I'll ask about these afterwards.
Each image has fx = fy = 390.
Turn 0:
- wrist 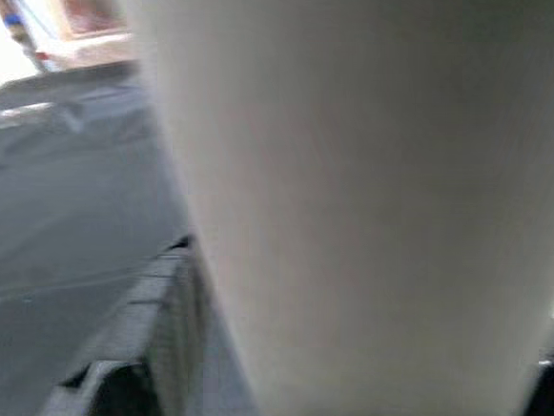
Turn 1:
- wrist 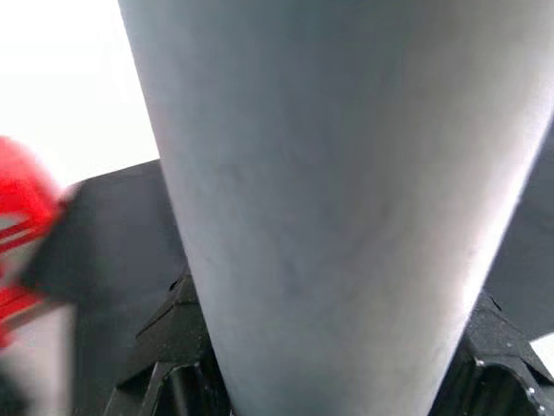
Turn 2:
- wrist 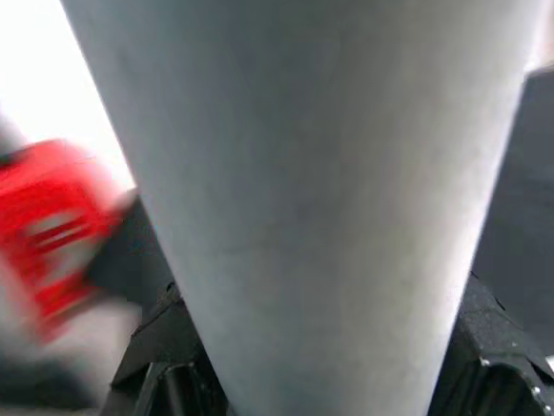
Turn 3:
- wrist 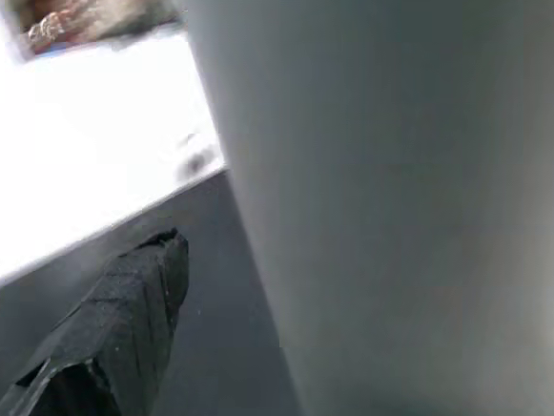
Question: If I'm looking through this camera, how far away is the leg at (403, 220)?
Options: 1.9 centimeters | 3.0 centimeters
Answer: 3.0 centimeters

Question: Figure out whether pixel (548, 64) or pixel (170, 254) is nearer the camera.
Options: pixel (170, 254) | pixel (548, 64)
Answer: pixel (548, 64)

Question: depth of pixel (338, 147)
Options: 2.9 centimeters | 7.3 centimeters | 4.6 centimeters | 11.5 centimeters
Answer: 2.9 centimeters

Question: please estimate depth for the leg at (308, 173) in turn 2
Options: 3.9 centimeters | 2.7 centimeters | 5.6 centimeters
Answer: 3.9 centimeters

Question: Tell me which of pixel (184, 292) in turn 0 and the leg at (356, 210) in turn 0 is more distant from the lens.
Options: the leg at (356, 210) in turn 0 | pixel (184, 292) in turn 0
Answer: pixel (184, 292) in turn 0

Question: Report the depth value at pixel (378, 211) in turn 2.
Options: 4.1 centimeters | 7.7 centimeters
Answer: 4.1 centimeters

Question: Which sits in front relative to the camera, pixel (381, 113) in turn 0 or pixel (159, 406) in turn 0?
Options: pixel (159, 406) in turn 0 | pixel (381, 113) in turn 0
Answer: pixel (381, 113) in turn 0

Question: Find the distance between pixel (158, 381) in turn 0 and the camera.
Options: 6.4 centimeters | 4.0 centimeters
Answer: 6.4 centimeters

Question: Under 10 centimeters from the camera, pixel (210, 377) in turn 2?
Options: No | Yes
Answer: Yes

